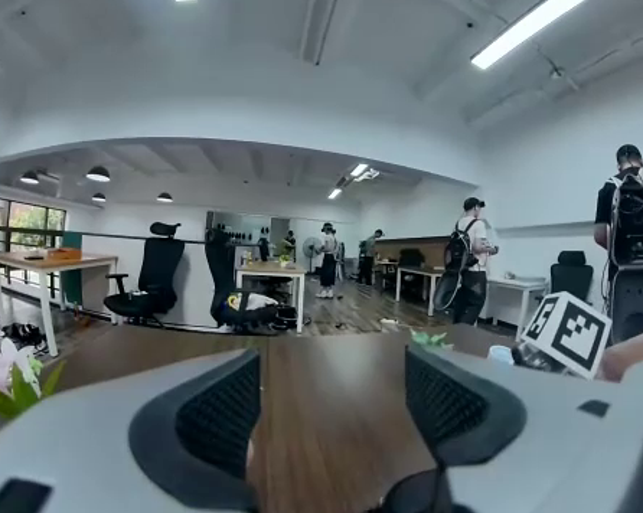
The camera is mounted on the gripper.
What's the distance from my viewpoint to the spot at <322, 64>?
=> Along the camera's viewing axis, the spot at <322, 64> is 7.4 ft out.
how about the spot at <222, 88>, is it farther than 16 ft from the camera
Return a boolean.
=> False
Order the spot at <512, 133> and the spot at <477, 188> by distance to the camera: which is closest?
=> When the spot at <512, 133> and the spot at <477, 188> are compared by distance to the camera, the closer is the spot at <512, 133>.
camera to the spot at <191, 300> distance pls
=> The distance between the camera and the spot at <191, 300> comes out to 6.9 ft.
What's the depth of the spot at <339, 146> in this frame?
=> The range from the camera to the spot at <339, 146> is 7.8 ft.
Looking at this photo, what's the depth of the spot at <299, 87>?
=> Relative to the camera, the spot at <299, 87> sits at a depth of 7.3 ft.
